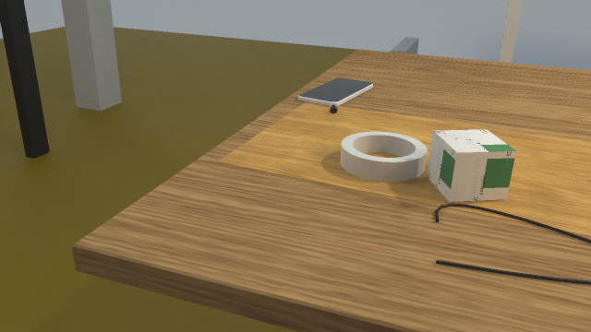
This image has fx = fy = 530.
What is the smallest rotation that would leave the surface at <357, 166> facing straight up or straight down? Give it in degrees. 90°
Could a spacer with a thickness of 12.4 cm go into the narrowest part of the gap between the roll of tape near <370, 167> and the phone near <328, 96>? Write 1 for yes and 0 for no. 1
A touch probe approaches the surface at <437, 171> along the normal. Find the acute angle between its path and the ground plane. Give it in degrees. 0°
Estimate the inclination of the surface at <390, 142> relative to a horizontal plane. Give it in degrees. 90°
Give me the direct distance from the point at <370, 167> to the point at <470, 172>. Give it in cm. 10.9 cm
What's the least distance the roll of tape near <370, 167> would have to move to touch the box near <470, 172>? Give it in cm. 0.8 cm
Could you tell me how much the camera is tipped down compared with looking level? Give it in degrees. 23°
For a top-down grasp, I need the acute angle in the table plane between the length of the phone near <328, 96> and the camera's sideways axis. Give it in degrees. 59°
